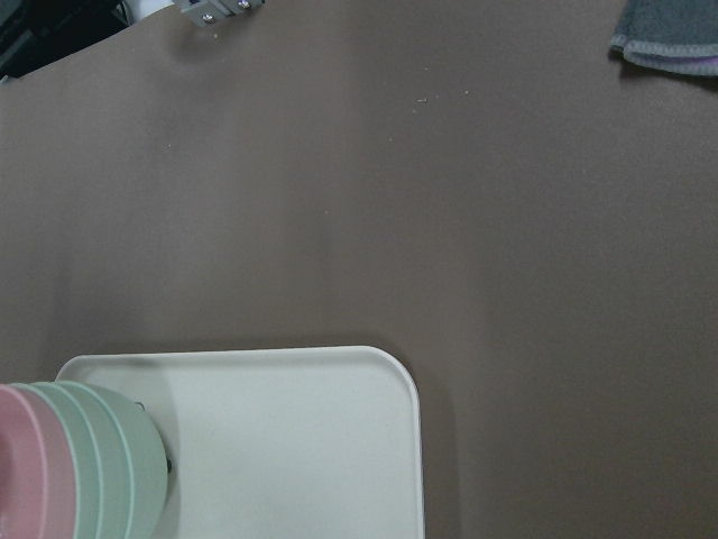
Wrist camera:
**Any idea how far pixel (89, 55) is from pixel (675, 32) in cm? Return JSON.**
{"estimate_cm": 46.6}

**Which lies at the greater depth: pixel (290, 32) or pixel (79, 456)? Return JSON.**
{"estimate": "pixel (290, 32)"}

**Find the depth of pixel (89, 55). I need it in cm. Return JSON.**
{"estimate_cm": 47.4}

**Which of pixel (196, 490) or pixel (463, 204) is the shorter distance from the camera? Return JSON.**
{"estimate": "pixel (463, 204)"}

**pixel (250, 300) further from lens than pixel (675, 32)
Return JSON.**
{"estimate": true}

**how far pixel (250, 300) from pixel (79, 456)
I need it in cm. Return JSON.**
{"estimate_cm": 13.6}

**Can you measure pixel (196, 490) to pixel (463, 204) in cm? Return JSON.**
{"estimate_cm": 26.2}

